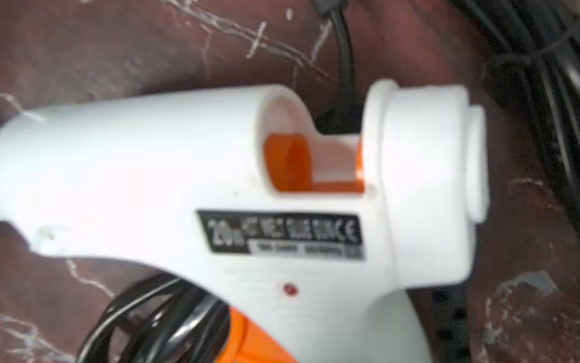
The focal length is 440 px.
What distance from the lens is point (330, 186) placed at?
7.7 centimetres

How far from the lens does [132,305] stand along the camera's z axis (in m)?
0.128

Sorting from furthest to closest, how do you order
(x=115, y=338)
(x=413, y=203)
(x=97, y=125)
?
(x=115, y=338) > (x=97, y=125) > (x=413, y=203)

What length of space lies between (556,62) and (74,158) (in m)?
0.093

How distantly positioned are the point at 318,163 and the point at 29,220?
0.189ft

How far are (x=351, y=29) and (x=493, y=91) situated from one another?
3.9 centimetres

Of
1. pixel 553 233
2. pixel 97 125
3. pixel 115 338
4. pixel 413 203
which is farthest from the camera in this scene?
pixel 115 338

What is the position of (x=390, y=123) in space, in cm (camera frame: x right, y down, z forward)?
(1.6, -0.8, 6.7)

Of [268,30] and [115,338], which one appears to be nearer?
[268,30]

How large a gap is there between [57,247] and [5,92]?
0.051 metres

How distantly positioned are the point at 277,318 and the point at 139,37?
0.242 ft

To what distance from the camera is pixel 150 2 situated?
0.116 meters

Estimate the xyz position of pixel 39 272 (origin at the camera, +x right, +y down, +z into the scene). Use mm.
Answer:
(-66, 22, 141)

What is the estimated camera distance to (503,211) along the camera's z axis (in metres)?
0.111

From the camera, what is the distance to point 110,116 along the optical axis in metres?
0.089

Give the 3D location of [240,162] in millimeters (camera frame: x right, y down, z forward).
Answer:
(-7, -3, 74)

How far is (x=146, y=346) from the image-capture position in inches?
4.72

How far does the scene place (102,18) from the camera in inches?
4.70

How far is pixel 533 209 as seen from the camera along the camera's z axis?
109 millimetres

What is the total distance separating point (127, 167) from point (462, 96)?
2.28 inches

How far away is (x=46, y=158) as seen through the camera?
0.304 feet

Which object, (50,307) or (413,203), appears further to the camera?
(50,307)

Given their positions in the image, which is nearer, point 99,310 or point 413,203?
point 413,203
